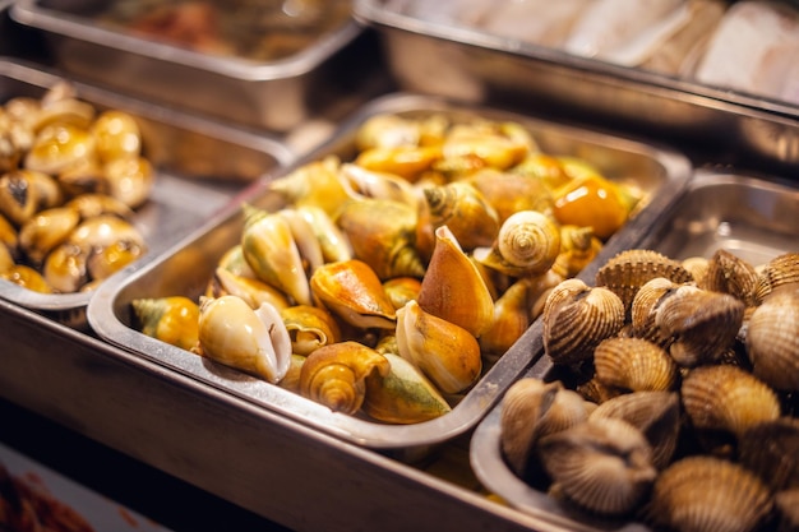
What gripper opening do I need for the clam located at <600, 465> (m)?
roughly 0.048 m
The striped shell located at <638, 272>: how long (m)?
roughly 0.042 m
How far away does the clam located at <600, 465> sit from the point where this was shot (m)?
roughly 0.534 m
